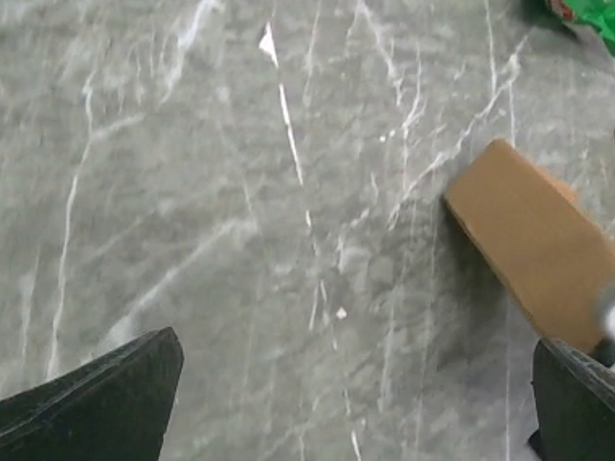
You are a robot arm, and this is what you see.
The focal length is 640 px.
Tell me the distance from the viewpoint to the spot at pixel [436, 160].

17.0 inches.

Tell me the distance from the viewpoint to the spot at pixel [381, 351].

14.4 inches.

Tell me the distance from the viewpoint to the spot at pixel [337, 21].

16.4 inches.

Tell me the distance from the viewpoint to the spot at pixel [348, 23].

16.6 inches.

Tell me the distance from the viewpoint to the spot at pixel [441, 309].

15.7 inches.

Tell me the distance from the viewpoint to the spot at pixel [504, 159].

15.4 inches.

